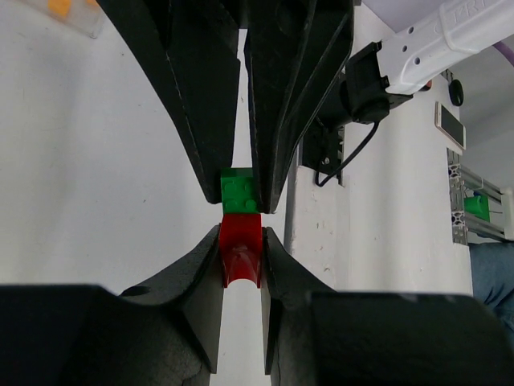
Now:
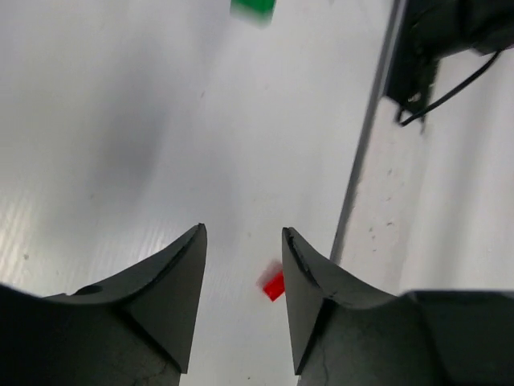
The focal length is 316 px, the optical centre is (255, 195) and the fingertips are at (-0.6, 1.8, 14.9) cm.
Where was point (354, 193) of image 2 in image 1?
[290, 250]
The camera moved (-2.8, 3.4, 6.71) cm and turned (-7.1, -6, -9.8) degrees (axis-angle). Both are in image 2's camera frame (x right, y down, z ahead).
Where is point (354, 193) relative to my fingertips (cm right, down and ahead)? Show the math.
In image 1: (290, 250)
Lens distortion: small
Without the rotation = (290, 250) rotated by (7.1, 6, 9.8) degrees = (316, 219)
Parallax in x = 316 - 354 = -38 px
Pixels from centre = 316 - 255 = 61 px
Depth = (focal length × move right - pixels from centre × move ahead) / parallax = (316 × (-2.8) - 61 × 6.71) / (-38) = (-884.8 - 409.31) / (-38) = -1294.11 / (-38) = 34.1 cm
Right of the camera = (x - centre x) × depth / focal length = (354 - 255) × 34.1 / 316 = 10.7 cm
Down from the camera = (y - centre y) × depth / focal length = (193 - 195) × 34.1 / 316 = -0.2 cm
From the fingertips = (right, down, depth) - fingertips = (10.7, -0.2, 34.1) - (-0.6, 1.8, 14.9) = (11.3, -2.0, 19.2) cm
Between the fingers? no
